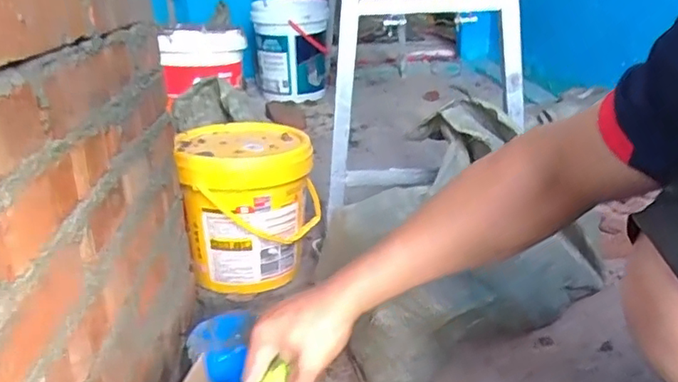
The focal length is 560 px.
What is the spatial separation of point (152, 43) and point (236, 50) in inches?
36.68

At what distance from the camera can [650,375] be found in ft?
2.447

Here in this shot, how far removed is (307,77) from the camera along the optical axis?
2.328 meters

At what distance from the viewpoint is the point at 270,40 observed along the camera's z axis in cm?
215.8

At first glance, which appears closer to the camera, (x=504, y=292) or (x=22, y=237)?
(x=22, y=237)

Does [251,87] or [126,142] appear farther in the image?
[251,87]

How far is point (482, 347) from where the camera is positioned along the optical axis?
2.678ft

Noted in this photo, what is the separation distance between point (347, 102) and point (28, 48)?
70.8 centimetres

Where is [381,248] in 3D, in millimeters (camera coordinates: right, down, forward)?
(39, 53, 520)

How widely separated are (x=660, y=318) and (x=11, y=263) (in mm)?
356

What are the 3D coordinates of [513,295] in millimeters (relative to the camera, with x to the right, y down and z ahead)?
(238, 143, 765)

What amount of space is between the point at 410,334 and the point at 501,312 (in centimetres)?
12.9

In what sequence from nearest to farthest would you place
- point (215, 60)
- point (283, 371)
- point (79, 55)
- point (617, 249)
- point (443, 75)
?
point (79, 55), point (283, 371), point (617, 249), point (215, 60), point (443, 75)

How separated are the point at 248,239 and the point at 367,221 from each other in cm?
22.8

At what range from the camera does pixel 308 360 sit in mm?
496

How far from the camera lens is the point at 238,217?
2.968 feet

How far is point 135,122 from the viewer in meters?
0.578

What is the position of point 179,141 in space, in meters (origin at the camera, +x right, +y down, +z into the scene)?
(-0.275, -0.085, 0.964)

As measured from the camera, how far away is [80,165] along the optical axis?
434 mm

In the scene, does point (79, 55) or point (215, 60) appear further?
point (215, 60)

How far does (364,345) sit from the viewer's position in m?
0.735

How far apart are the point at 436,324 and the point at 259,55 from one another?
1653 millimetres

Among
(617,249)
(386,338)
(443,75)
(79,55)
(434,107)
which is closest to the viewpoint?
(79,55)
